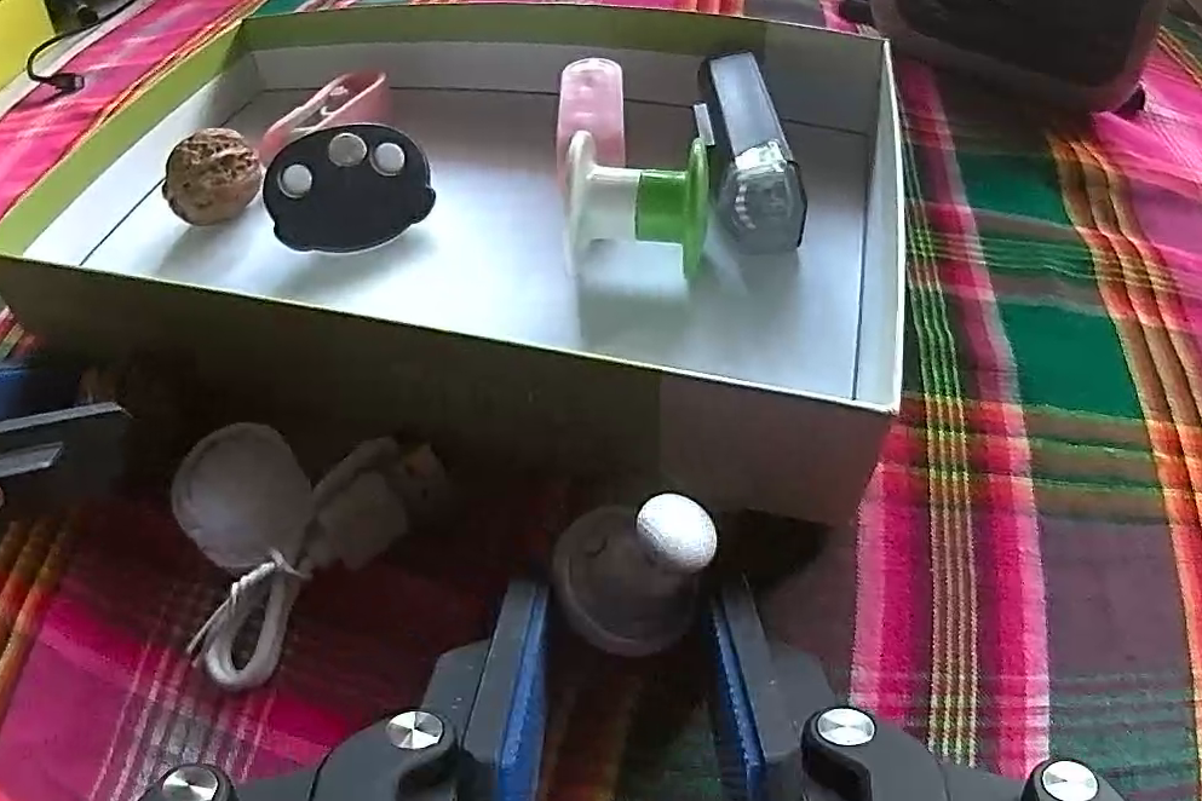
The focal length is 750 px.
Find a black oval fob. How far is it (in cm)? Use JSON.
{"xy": [348, 186], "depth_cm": 18.0}
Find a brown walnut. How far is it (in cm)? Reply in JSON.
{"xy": [213, 177], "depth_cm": 18.7}
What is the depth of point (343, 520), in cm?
12.7
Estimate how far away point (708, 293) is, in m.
0.174
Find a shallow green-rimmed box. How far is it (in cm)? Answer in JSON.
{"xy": [745, 422], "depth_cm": 11.6}
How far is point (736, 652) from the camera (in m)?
0.094
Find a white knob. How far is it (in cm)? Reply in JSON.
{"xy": [630, 586], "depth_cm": 11.0}
